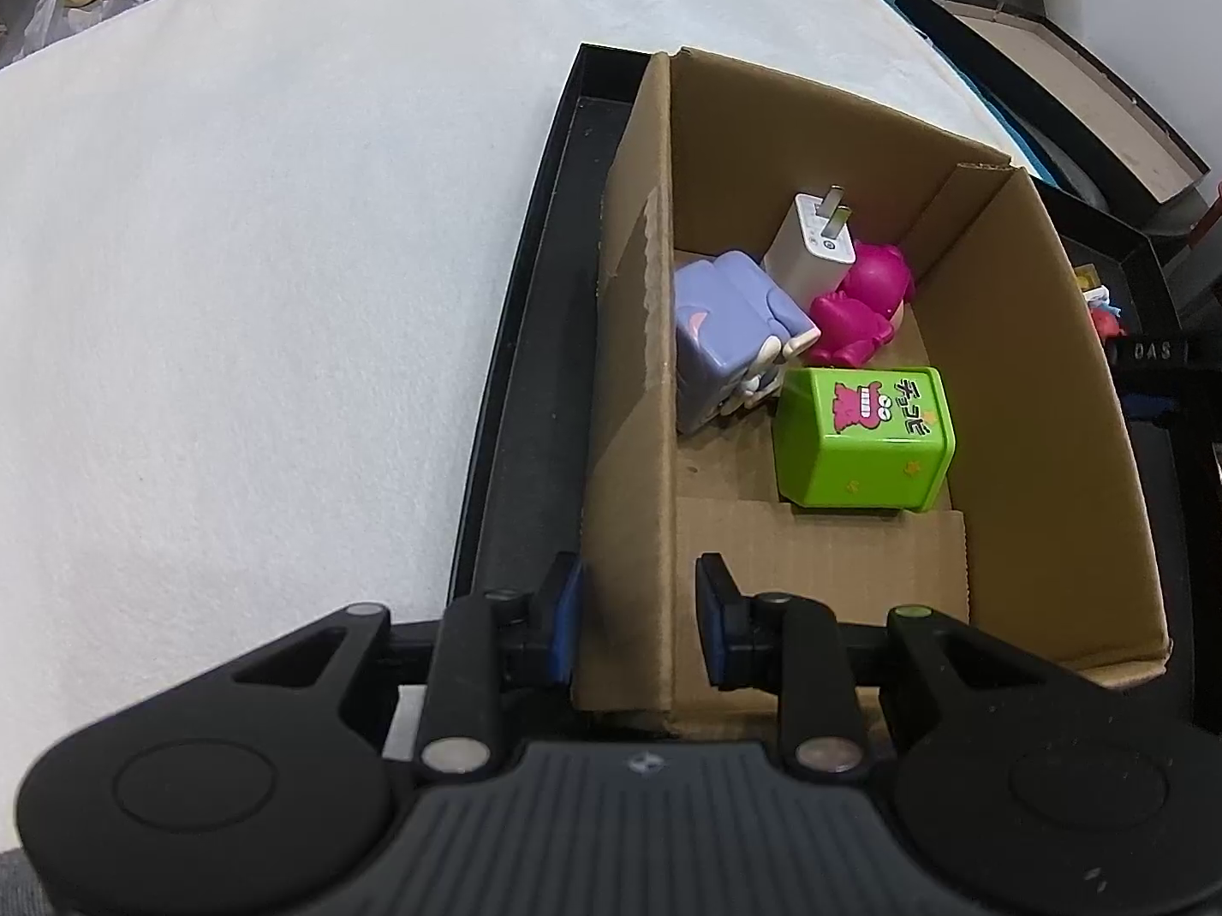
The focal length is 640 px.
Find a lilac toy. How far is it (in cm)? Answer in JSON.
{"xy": [728, 335], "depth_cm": 19.4}
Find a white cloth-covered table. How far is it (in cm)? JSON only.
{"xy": [247, 232], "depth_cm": 24.0}
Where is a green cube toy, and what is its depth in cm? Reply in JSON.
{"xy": [865, 442], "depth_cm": 19.4}
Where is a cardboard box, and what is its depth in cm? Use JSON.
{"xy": [1070, 395], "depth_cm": 18.5}
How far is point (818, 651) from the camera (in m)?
0.08
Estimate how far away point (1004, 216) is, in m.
0.22
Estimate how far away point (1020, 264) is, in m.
0.21
